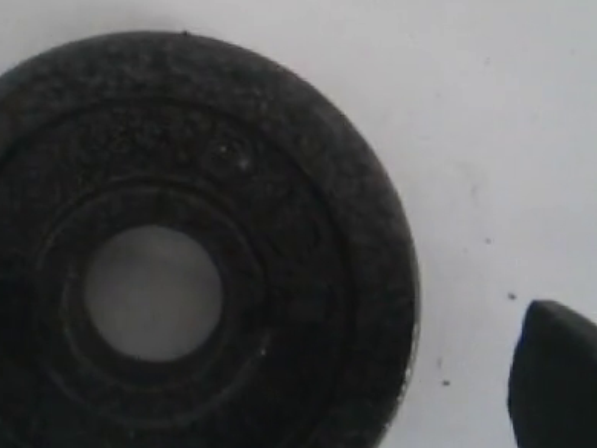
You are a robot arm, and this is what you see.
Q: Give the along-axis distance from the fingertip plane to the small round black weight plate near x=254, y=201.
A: ~20 mm
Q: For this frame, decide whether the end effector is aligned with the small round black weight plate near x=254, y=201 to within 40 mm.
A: yes
